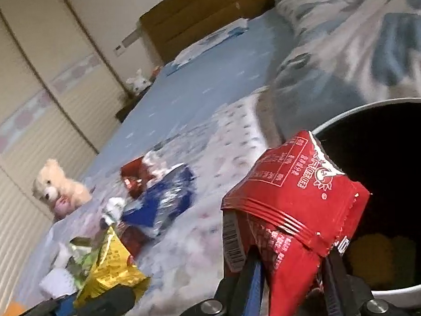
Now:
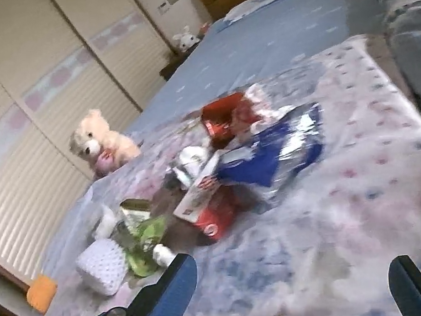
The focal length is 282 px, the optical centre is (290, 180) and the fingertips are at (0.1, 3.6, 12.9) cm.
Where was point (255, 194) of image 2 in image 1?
[145, 232]
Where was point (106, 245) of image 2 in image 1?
[60, 273]
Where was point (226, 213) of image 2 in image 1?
[134, 246]
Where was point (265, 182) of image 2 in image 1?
[149, 224]
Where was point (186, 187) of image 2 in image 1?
[110, 228]
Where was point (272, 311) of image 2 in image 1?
[148, 307]
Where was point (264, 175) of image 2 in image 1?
[148, 219]
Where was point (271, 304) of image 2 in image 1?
[149, 303]
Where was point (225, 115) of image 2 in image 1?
[136, 173]
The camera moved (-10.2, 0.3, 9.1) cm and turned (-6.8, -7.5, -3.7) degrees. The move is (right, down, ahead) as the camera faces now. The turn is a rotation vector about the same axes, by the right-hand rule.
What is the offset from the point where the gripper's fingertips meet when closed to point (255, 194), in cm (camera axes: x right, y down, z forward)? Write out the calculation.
Same point in image 1: (145, 232)
Lens distortion: too large to triangulate
Depth by eye ≈ 21.8 cm
Right of the camera = (x - centre x) × depth / focal length = (255 - 290) × 21.8 / 282 = -2.7 cm
Down from the camera = (y - centre y) × depth / focal length = (194 - 180) × 21.8 / 282 = 1.1 cm
From the fingertips = (right, down, depth) - fingertips = (-2.7, 1.1, 21.8) - (0.1, 3.6, 12.9) = (-2.8, -2.5, 8.9) cm
If I closed now, would that point be between the fingertips? no
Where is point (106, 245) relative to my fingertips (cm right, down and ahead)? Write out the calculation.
Same point in image 1: (60, 273)
Lens distortion: too large to triangulate
Depth by eye ≈ 27.2 cm
Right of the camera ≈ -21.6 cm
Down from the camera ≈ 7.6 cm
From the fingertips = (right, down, depth) - fingertips = (-21.6, 7.6, 27.2) - (0.1, 3.6, 12.9) = (-21.7, 4.0, 14.3) cm
If I closed now, would that point be between the fingertips? no
